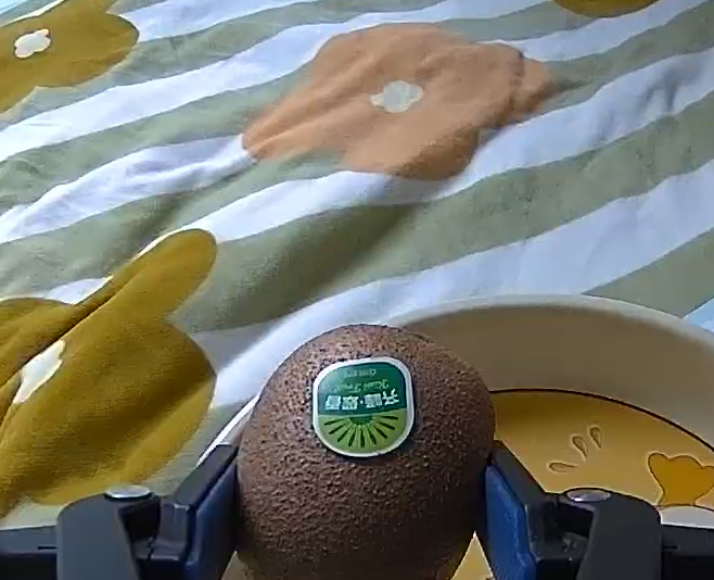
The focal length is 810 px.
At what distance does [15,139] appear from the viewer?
2.537 ft

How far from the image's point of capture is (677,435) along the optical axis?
24.1cm

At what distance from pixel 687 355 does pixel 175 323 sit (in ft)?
1.247

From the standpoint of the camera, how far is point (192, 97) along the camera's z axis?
0.793 metres

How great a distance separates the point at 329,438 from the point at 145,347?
16.73 inches

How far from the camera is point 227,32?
2.868 feet

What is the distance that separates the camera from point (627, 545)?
0.296 ft

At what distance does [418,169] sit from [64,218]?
31.0cm

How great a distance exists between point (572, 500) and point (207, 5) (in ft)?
3.010

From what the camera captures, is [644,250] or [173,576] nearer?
[173,576]

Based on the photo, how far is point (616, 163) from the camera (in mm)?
642

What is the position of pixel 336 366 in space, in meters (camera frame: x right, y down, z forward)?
(-0.003, 0.013, 0.137)

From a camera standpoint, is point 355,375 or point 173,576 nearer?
point 173,576

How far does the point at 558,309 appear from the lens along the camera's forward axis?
0.825 feet

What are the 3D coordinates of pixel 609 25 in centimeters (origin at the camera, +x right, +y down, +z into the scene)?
(27.0, -28.2, 80.6)

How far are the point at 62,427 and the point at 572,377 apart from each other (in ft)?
1.166

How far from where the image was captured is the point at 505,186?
639 mm

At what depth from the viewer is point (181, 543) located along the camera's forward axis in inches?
4.19

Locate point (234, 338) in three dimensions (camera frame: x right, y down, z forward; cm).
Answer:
(-8.2, 3.3, 54.3)

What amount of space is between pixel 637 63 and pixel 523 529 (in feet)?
2.348

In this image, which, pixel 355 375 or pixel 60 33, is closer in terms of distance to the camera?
pixel 355 375

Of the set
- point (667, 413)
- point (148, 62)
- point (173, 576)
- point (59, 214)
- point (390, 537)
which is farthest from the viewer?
point (148, 62)

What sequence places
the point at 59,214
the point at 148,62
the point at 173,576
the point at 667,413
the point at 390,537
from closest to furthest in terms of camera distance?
1. the point at 173,576
2. the point at 390,537
3. the point at 667,413
4. the point at 59,214
5. the point at 148,62
